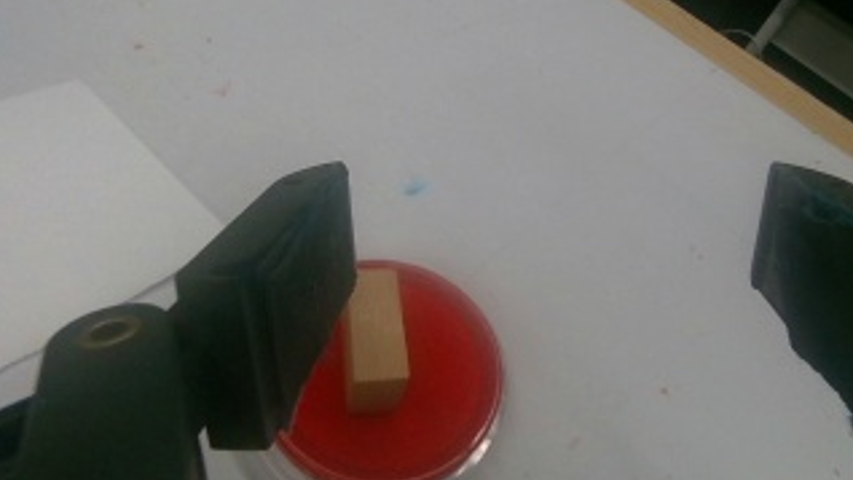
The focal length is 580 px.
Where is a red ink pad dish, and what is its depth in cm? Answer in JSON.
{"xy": [443, 395], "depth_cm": 18.0}
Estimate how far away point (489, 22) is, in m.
0.36
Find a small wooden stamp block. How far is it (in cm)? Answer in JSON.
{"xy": [376, 341], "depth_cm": 16.0}
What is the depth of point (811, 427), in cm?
23.4
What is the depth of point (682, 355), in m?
0.24
